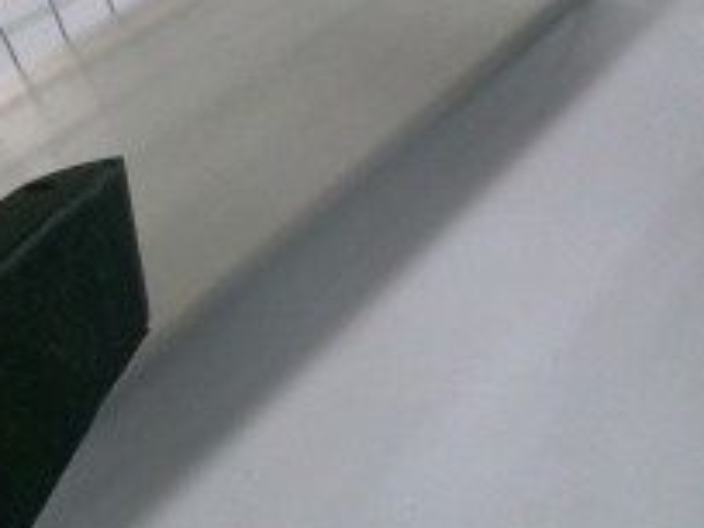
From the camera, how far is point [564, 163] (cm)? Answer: Approx. 31.2 centimeters.
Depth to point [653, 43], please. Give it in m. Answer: Approx. 0.354 meters.
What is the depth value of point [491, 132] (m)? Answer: Approx. 0.324 meters.
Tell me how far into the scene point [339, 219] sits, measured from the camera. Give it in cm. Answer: Approx. 29.9 centimeters.
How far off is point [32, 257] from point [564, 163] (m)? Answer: Approx. 0.269 meters.
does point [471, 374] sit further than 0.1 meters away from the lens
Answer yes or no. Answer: Yes.
